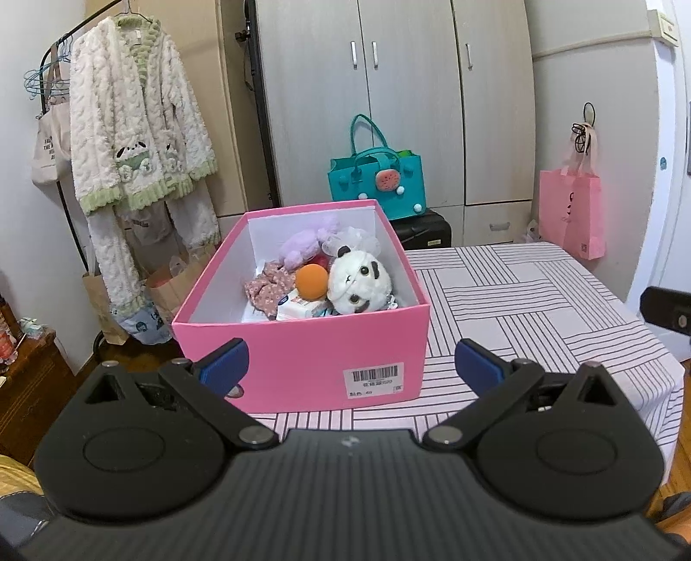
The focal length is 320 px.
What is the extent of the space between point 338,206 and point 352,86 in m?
0.737

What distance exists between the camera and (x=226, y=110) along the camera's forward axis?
1.077m

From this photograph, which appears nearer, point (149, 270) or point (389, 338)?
point (389, 338)

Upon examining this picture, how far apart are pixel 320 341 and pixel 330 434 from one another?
18.2 cm

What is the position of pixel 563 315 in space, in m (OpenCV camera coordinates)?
(0.288, 0.065, 0.362)

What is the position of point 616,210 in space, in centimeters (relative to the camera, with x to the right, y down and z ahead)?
(80.9, -16.9, 71.4)

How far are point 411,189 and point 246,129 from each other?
2.410 feet

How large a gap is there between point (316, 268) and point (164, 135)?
2.873ft

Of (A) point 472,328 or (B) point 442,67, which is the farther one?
(B) point 442,67

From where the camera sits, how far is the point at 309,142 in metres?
1.070

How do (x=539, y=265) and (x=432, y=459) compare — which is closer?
(x=432, y=459)

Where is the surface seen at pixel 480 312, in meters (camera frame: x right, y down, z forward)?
(0.171, 0.059, 0.394)

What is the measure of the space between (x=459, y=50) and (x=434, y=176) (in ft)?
1.682

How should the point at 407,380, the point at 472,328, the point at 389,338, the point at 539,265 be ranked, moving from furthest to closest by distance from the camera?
the point at 539,265 > the point at 472,328 > the point at 407,380 > the point at 389,338

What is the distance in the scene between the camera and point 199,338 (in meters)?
0.233

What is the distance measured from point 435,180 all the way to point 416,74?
412 millimetres

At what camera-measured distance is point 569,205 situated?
0.893m

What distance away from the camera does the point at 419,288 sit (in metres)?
0.256

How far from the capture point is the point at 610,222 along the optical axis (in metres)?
0.750

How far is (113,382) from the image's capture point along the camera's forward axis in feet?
0.239

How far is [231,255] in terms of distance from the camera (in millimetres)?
399

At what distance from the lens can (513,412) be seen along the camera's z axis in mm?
66

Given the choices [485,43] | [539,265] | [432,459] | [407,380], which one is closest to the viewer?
[432,459]
